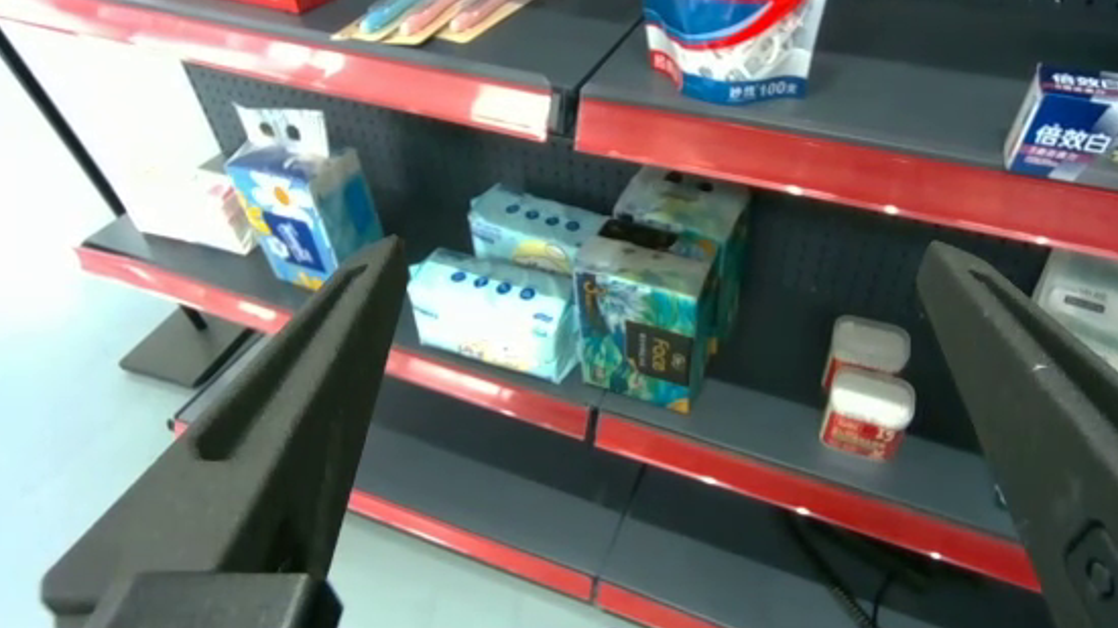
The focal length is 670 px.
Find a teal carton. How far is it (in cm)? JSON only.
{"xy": [492, 307], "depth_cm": 75.6}
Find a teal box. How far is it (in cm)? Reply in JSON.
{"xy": [643, 287], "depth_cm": 65.0}
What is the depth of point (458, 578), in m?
1.102
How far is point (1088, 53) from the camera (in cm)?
55.1
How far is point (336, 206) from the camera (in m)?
0.807
